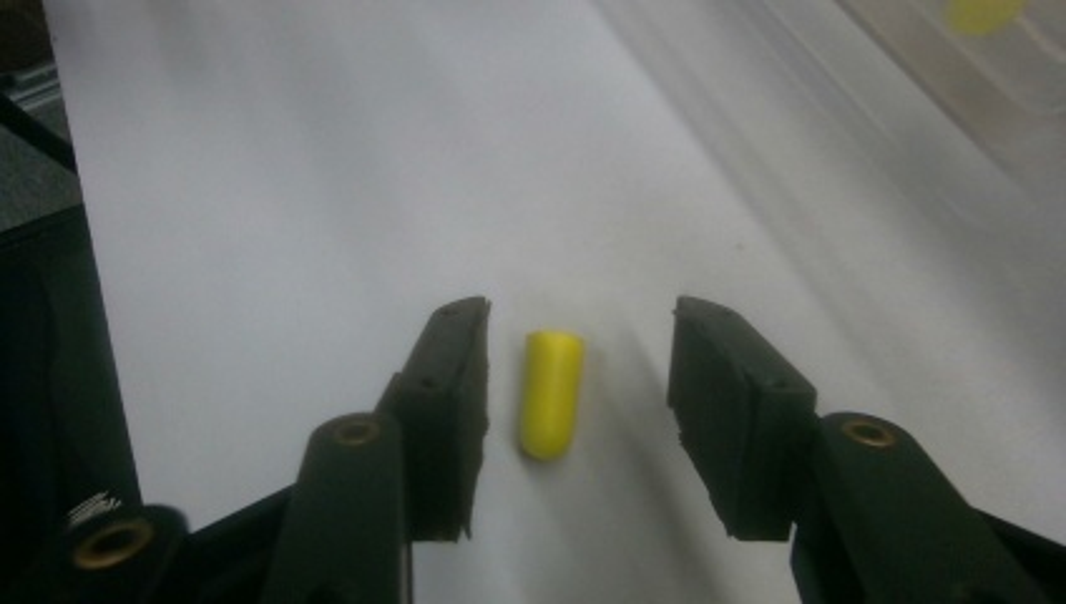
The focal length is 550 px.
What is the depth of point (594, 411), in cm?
11.7
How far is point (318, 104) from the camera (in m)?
0.150
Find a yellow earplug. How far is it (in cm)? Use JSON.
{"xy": [549, 391], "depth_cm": 10.8}
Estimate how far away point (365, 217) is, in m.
0.136
